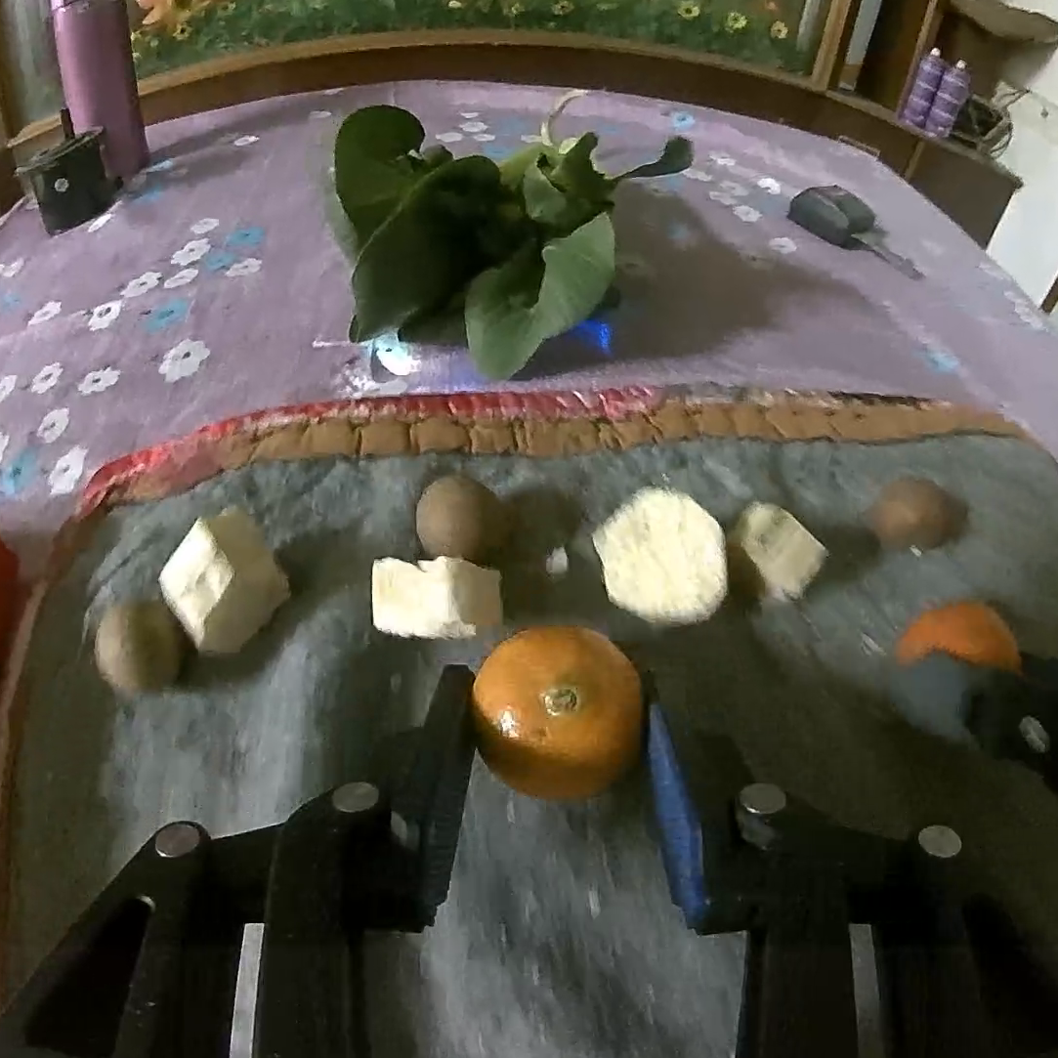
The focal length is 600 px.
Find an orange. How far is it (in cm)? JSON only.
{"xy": [560, 725], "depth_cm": 10.2}
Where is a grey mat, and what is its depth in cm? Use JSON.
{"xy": [563, 933], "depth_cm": 10.5}
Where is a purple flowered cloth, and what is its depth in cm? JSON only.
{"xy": [172, 298], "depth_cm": 22.5}
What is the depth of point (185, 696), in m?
0.122
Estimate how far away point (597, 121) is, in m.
0.402
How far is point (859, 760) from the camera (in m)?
0.132
